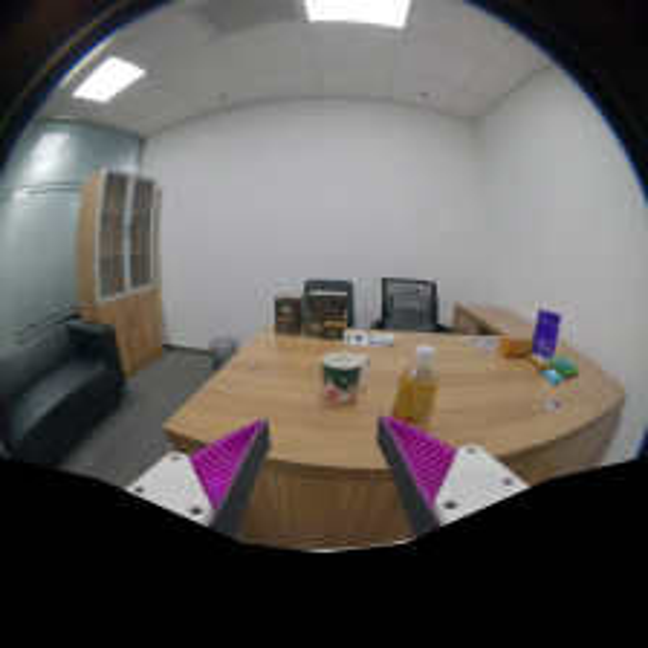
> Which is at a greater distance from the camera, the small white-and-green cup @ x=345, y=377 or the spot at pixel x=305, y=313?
spot at pixel x=305, y=313
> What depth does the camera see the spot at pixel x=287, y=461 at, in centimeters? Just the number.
37
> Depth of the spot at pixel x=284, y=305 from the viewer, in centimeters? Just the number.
93
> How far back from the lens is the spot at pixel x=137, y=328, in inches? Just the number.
75
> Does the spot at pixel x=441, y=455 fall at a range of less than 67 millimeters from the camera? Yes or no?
No.
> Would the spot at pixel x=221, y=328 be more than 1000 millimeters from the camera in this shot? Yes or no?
Yes.
